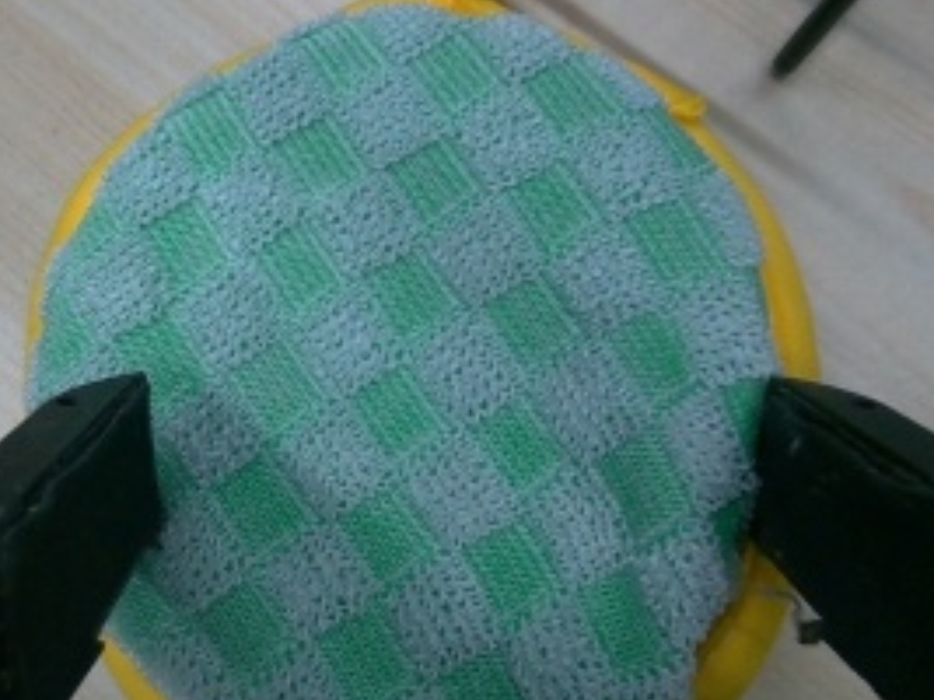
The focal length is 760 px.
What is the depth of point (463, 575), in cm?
9.5
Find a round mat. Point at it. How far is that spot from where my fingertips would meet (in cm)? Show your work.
Where the fingertips would meet: at (446, 425), depth ≈ 11.2 cm
Round mat: at (418, 383), depth ≈ 9.9 cm
Forward = object depth - fingertip depth = 9.9 - 11.2 = -1.3 cm
Right of the fingertips ≈ -0.5 cm
Down from the fingertips ≈ -0.6 cm
Distance = √(forward² + right² + down²) = √((-1.3)² + (-0.5)² + (-0.6)²) = 1.5 cm
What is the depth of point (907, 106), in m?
0.13
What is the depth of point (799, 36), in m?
0.12
